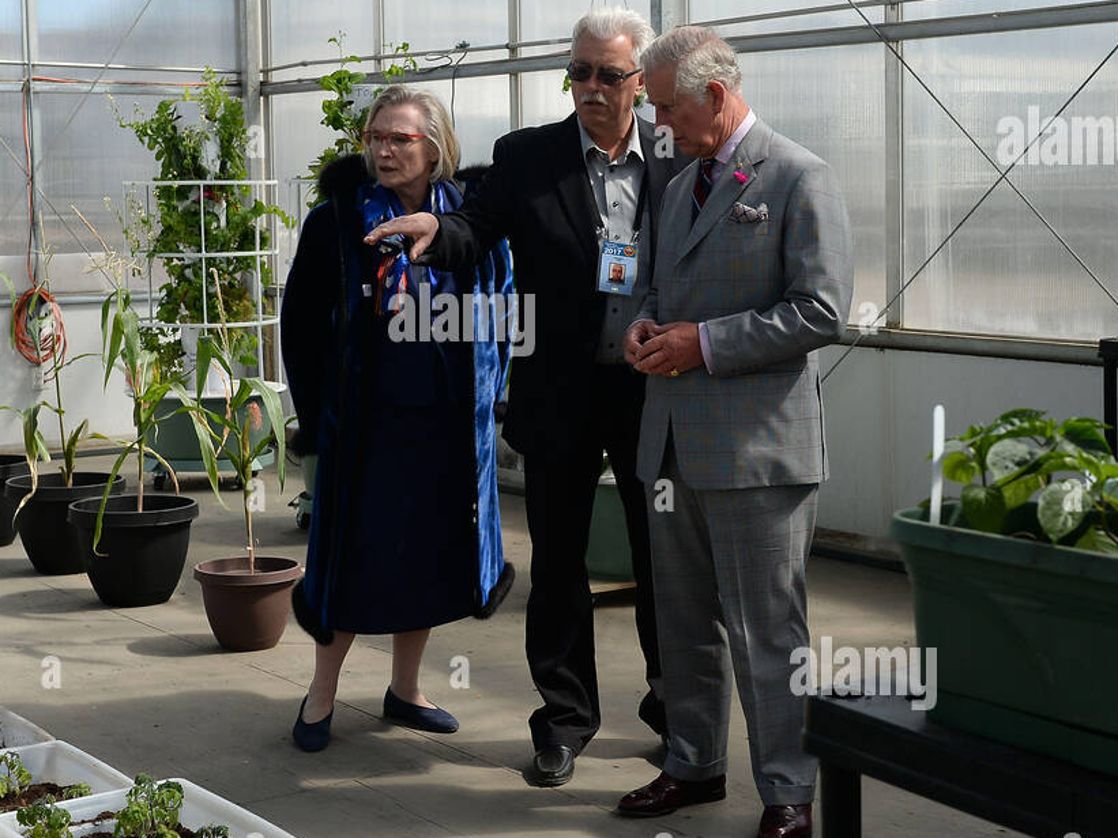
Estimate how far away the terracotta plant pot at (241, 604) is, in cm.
469.5
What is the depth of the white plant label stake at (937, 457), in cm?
174.6
